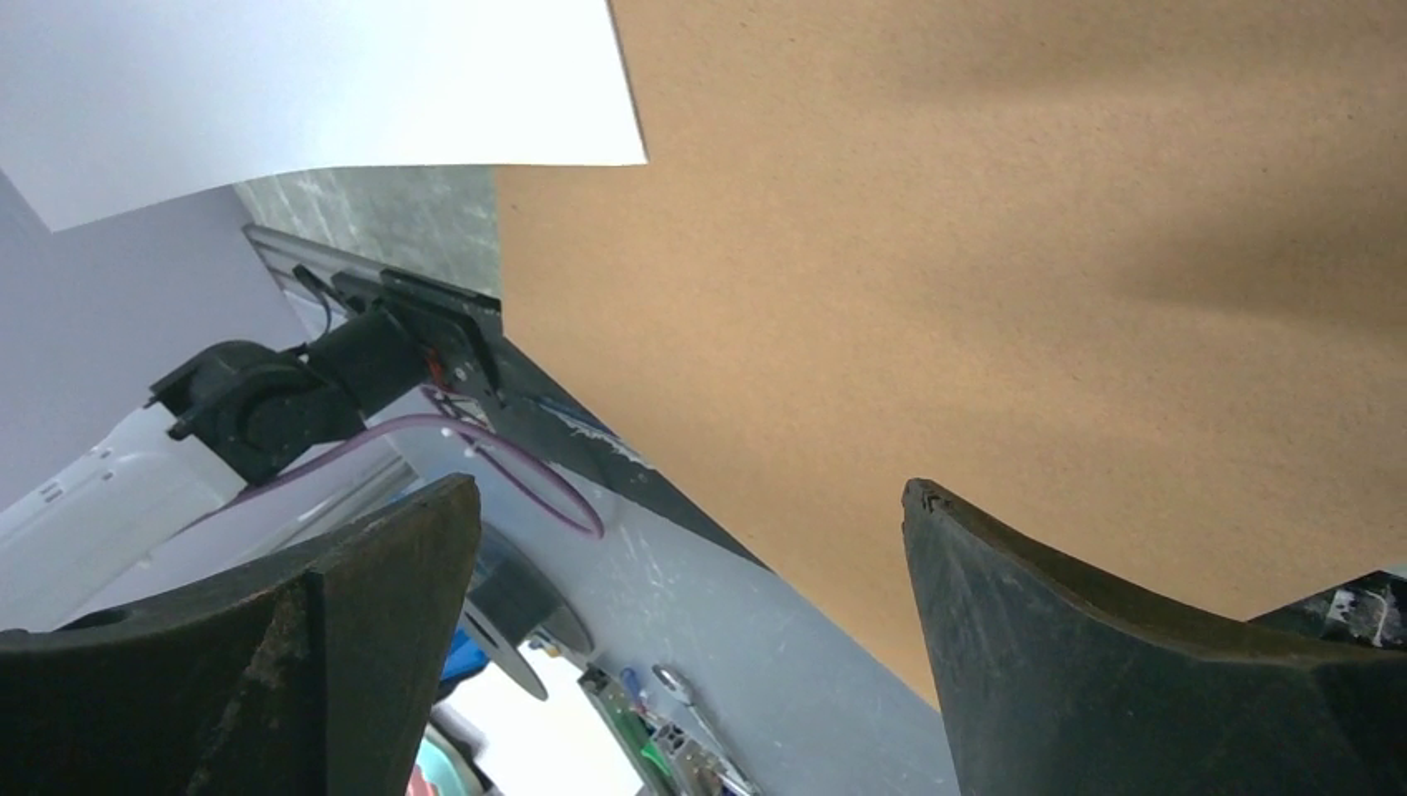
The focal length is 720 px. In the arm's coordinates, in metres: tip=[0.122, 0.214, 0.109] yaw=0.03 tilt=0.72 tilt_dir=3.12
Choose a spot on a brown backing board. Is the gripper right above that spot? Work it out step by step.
Brown backing board: pixel (994, 256)
Where the gripper would land: (923, 269)
Gap right in the picture ≈ 0.016 m
Gap up in the picture ≈ 0.012 m
Picture right, in the arm's axes = (cos(yaw), sin(yaw)) = (cos(0.03), sin(0.03)) = (1.000, 0.030)
Picture up, in the arm's axes = (-sin(yaw), cos(yaw)) = (-0.030, 1.000)
Move = gap right × picture right + gap up × picture up = 0.016 × (1.000, 0.030) + 0.012 × (-0.030, 1.000) = (0.016, 0.012) m
Target = tip + move = (0.122, 0.214) + (0.016, 0.012) = (0.138, 0.226) m
Length of the move = √(0.016² + 0.012²) = 0.02000 m
Lined up (within 0.02 m)? 0.02000 ≥ 0.02, so no
